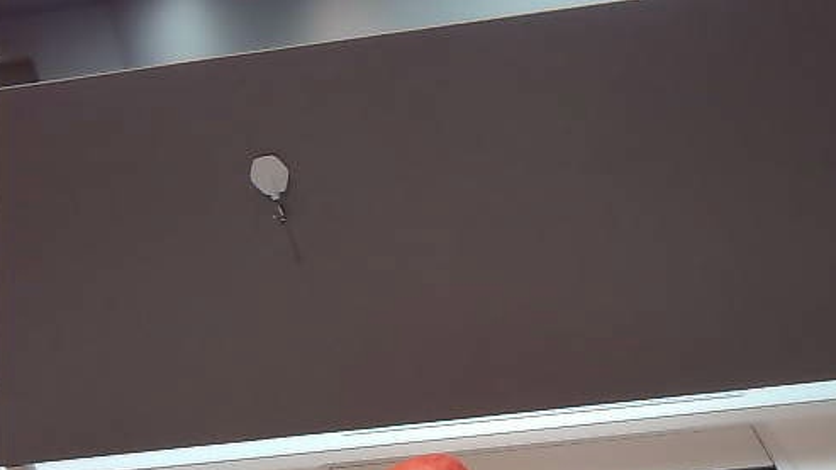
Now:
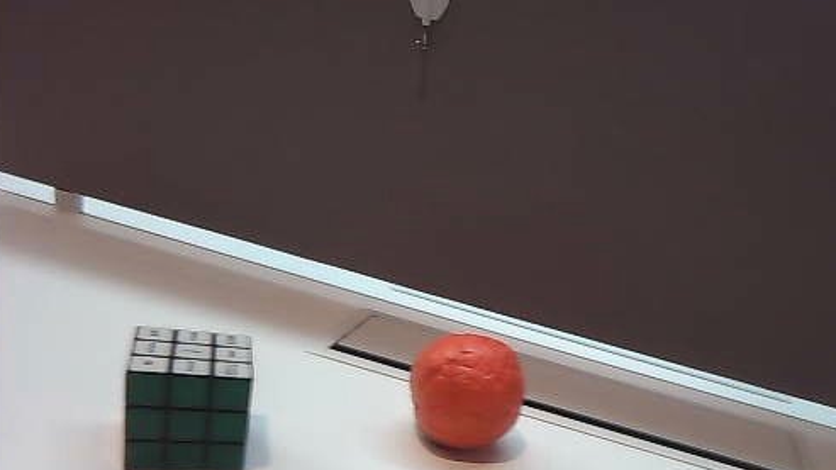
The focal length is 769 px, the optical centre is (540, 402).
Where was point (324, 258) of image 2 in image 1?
[272, 434]
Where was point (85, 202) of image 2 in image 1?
[38, 469]
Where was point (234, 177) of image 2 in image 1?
[162, 394]
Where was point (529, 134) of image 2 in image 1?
[407, 255]
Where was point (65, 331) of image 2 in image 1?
out of view
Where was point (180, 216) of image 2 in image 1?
[129, 448]
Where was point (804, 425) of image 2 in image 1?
[761, 411]
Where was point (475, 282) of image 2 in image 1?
[413, 401]
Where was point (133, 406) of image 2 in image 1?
out of view
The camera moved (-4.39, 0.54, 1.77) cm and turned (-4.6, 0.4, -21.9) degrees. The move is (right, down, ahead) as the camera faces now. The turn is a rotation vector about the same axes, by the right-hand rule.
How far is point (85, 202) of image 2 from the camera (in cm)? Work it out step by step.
Same point in image 1: (38, 469)
Lens distortion: small
Without the rotation = (38, 469) rotated by (4.6, -0.4, 21.9) degrees = (50, 214)
Parallax in x = 50 - 85 = -35 px
Pixels from centre = 50 - 540 = -490 px
Depth = (focal length × move right - pixels from centre × move ahead) / parallax = (769 × (-4.39) - (-490) × 1.77) / (-35) = (-3375.91 - (-867.3)) / (-35) = -2508.61 / (-35) = 71.7 cm
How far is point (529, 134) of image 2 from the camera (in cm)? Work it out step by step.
Same point in image 1: (407, 255)
Lens distortion: small
Without the rotation = (407, 255) rotated by (4.6, -0.4, 21.9) degrees = (476, 150)
Parallax in x = 476 - 529 = -53 px
Pixels from centre = 476 - 540 = -64 px
Depth = (focal length × move right - pixels from centre × move ahead) / parallax = (769 × (-4.39) - (-64) × 1.77) / (-53) = (-3375.91 - (-113.28)) / (-53) = -3262.63 / (-53) = 61.6 cm
